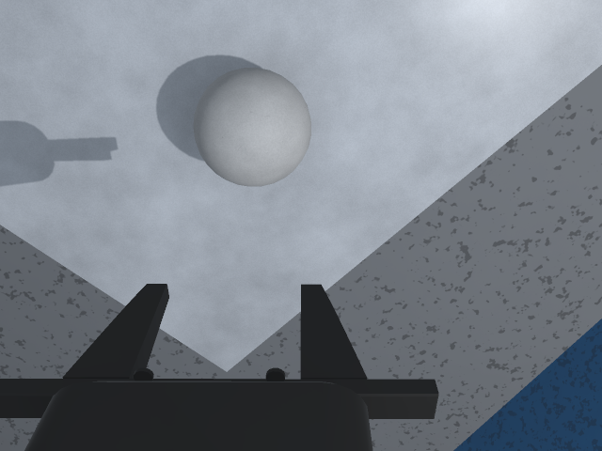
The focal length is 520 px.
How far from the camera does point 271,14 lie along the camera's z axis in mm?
299

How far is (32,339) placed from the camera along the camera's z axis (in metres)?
0.411

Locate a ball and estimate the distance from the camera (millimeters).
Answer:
(252, 127), 265 millimeters

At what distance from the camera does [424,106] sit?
32.9 centimetres

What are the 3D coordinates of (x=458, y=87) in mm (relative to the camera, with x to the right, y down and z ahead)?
(98, -86, 324)

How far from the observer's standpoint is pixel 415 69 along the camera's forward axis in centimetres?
31.8

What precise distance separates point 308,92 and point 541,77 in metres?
0.144

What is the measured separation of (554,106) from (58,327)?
1.280 feet

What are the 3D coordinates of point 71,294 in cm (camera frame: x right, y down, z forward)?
(-17.2, 5.2, 39.1)

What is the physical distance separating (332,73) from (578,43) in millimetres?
148

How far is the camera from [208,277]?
38.8cm

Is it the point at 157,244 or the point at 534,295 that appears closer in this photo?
the point at 157,244

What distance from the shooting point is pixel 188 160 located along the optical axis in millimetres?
342

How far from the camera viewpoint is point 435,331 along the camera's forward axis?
1.384ft

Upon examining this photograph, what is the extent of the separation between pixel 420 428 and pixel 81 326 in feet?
1.017

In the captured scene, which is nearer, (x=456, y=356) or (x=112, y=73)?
(x=112, y=73)

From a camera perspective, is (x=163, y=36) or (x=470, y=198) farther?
(x=470, y=198)

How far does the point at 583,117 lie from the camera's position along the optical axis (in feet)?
1.106
